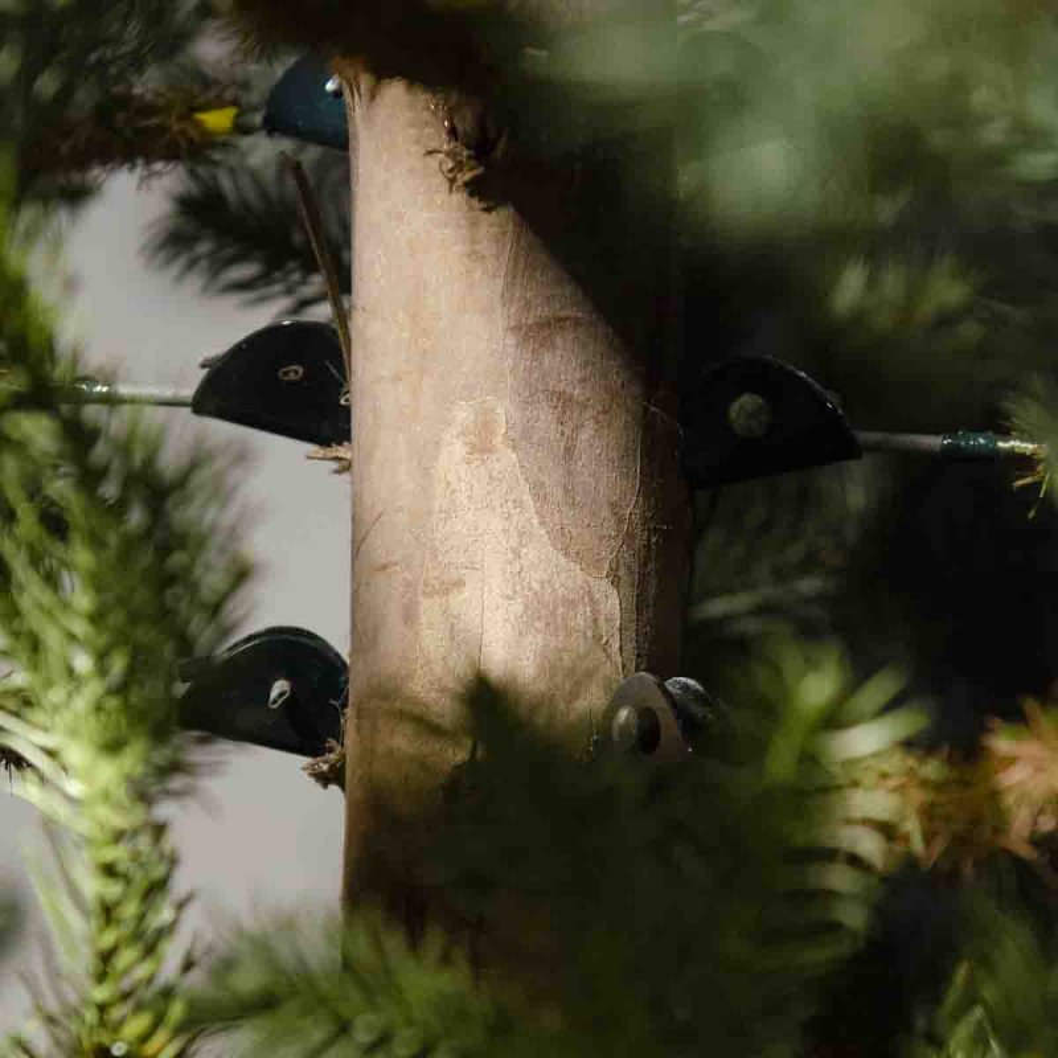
**Which lies at a shorter distance from the camera: pixel column 138, row 827 or the wooden tree trunk?**
pixel column 138, row 827

**Checking: how far is pixel column 99, row 835 from my camera right now (inches)?**
17.2

**What distance is pixel column 105, row 127 from the camera at (inches)?**
29.9

